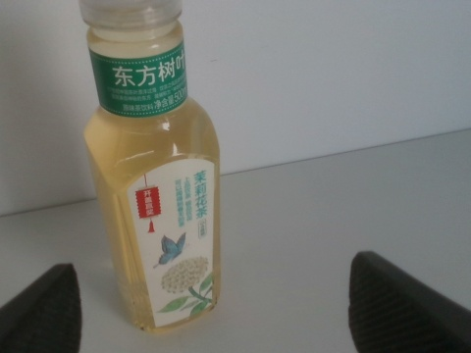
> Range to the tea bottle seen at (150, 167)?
About 7.7 inches.
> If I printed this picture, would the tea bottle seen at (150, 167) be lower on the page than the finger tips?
No.
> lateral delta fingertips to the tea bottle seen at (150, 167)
It comes to 1.1 inches to the left.
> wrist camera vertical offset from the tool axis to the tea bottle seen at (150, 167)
Estimate: 0.2 inches up.
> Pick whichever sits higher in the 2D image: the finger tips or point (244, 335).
In the 2D image, the finger tips appear higher than point (244, 335).
